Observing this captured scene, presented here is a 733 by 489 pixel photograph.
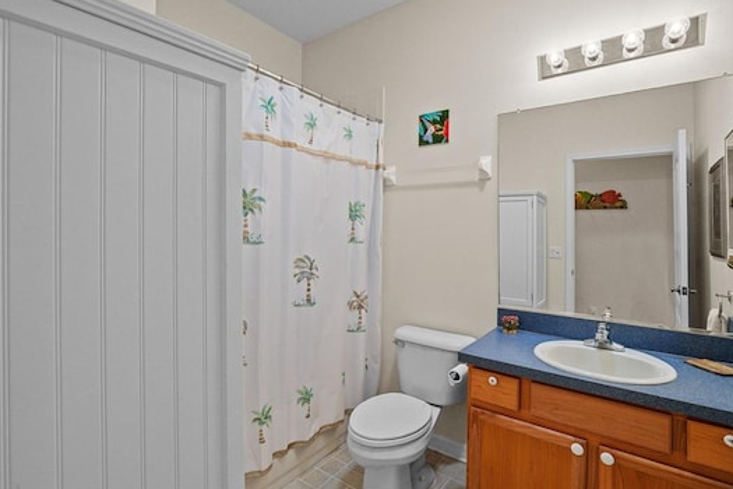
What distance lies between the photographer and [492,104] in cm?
217

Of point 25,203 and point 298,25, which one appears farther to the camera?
point 298,25

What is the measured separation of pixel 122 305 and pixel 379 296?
6.27ft

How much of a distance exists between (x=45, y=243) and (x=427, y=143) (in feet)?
6.80

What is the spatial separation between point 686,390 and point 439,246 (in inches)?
52.0

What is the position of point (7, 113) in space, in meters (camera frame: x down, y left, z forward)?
(-0.21, 0.57, 0.60)

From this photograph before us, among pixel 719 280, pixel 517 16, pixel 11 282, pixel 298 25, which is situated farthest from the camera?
pixel 298 25

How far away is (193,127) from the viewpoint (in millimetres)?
850

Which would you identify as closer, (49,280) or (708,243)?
(49,280)

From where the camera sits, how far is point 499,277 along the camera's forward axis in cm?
215

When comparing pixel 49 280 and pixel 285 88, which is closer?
pixel 49 280

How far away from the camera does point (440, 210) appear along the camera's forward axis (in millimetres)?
2347

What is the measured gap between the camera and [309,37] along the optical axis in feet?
9.38

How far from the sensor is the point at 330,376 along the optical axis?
2.23 meters

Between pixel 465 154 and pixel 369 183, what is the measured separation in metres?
0.62

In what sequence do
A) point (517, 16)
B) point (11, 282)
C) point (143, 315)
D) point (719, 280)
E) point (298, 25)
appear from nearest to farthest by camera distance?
1. point (11, 282)
2. point (143, 315)
3. point (719, 280)
4. point (517, 16)
5. point (298, 25)

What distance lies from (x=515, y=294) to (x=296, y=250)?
1.21m

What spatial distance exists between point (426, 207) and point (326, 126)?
78 cm

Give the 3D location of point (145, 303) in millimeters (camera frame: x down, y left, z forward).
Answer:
(122, 451, 766)

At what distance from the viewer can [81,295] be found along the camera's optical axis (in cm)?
68

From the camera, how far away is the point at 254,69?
1721 millimetres

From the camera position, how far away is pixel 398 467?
1.79m

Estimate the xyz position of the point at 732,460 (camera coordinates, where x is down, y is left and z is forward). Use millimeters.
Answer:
(649, -1097, 1154)
